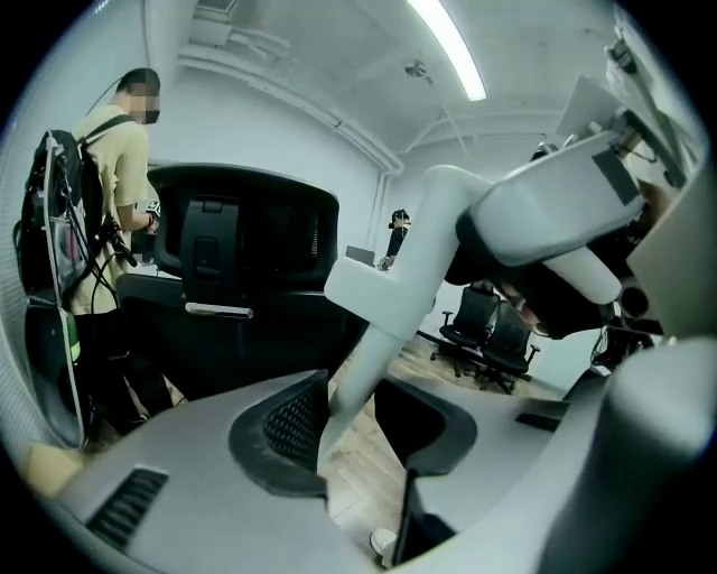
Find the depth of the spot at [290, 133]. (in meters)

1.591 meters.

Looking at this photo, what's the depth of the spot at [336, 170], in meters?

2.184 meters.

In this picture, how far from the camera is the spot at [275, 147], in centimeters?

155.0 centimeters.

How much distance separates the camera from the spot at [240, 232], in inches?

6.0 inches.

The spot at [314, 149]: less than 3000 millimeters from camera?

Yes.

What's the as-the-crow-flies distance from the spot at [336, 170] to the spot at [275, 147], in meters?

0.927 meters.

